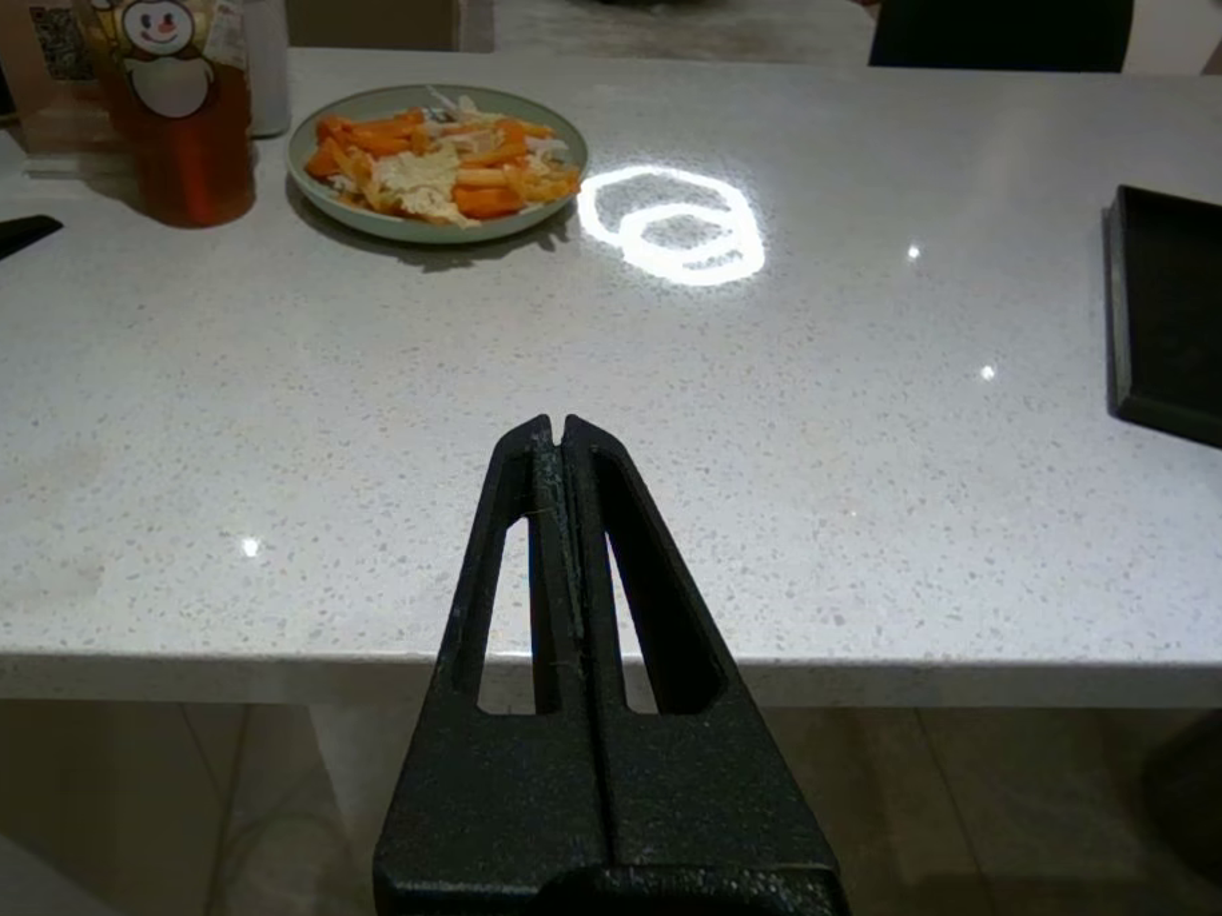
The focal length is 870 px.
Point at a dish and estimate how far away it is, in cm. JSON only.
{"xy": [383, 104], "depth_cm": 62.8}
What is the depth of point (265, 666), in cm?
33.7
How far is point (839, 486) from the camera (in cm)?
40.5
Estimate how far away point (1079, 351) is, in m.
0.48
